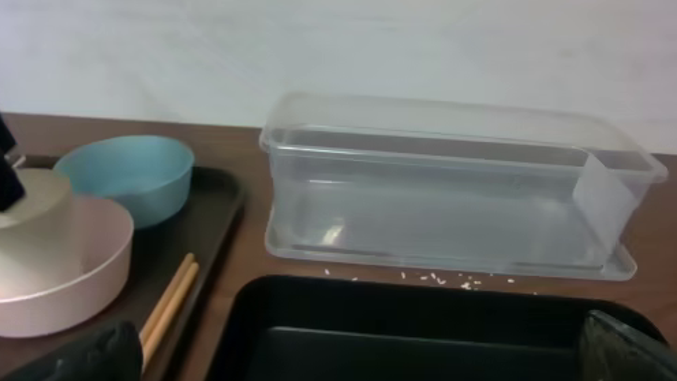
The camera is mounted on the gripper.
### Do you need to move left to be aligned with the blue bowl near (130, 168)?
Yes.

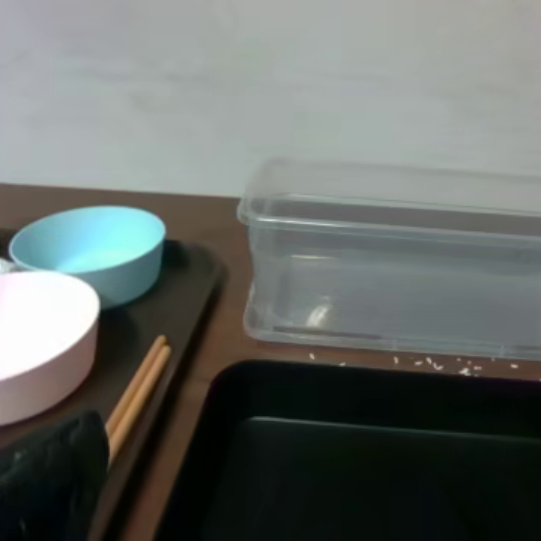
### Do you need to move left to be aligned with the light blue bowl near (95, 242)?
Yes.

